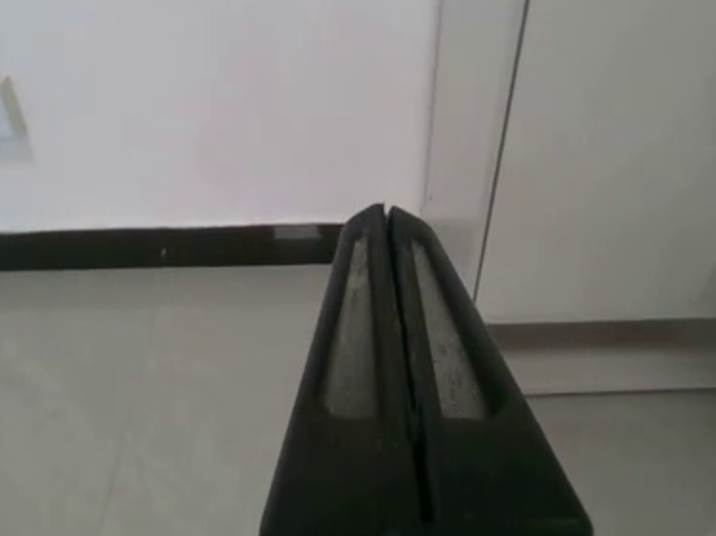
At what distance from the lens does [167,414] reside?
0.588 metres

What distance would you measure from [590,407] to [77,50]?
1.968ft

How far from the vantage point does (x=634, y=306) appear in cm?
54.1

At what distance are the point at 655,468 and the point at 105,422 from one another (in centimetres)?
50.9

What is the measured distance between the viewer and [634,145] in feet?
1.423

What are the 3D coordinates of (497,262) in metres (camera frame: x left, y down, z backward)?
(-0.108, -0.004, -0.491)

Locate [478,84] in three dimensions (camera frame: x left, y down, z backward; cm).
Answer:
(-8.5, -13.0, -44.1)

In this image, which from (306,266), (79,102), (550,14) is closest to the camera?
(550,14)

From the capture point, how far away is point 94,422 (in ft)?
1.898

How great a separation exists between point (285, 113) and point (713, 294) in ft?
1.430

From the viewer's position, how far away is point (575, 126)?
1.372 ft

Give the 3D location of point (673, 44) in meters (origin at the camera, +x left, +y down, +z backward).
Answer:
(-0.196, -0.139, -0.388)

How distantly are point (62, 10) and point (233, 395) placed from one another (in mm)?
393

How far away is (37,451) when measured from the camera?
556mm

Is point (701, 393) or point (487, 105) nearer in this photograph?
point (487, 105)

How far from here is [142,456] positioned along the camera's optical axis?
21.92 inches

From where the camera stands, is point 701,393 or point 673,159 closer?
point 673,159

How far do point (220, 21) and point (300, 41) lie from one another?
0.076 m

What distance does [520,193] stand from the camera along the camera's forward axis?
45.0cm

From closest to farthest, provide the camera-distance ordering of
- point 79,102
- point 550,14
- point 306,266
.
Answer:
point 550,14, point 79,102, point 306,266

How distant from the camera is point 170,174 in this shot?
0.654 metres

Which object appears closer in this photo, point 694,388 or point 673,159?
point 673,159

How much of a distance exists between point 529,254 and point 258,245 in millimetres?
337
